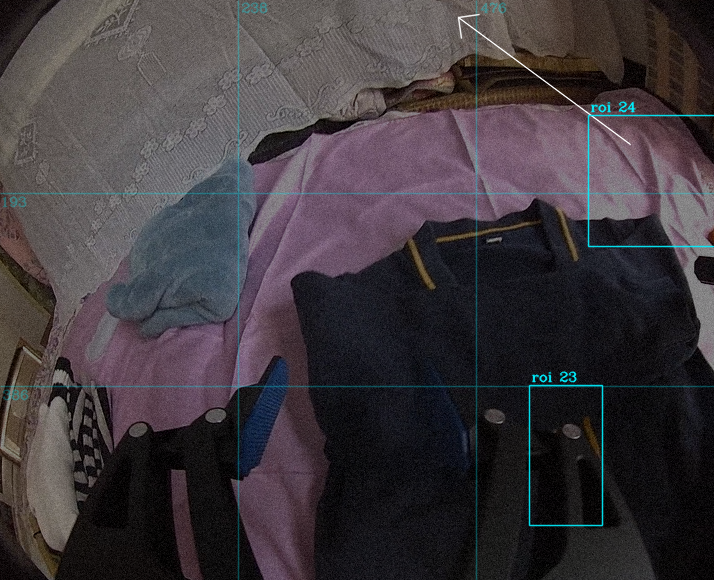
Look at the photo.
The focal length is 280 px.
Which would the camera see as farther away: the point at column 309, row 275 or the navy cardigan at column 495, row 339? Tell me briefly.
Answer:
Looks like the point at column 309, row 275.
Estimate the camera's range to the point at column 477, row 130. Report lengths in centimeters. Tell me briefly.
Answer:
33.2 cm from the camera.
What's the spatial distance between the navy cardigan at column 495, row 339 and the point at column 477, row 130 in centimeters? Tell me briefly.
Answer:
About 32.7 cm apart.
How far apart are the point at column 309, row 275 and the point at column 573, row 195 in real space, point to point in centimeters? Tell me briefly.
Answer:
Approximately 30.2 cm.
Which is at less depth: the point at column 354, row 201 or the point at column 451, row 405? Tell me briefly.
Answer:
The point at column 451, row 405.
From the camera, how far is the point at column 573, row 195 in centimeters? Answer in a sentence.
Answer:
Its depth is about 23.3 cm.
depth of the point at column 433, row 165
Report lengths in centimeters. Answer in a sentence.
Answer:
I'd estimate 32.7 cm.
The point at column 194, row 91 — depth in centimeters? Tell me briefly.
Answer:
38.1 cm, roughly.
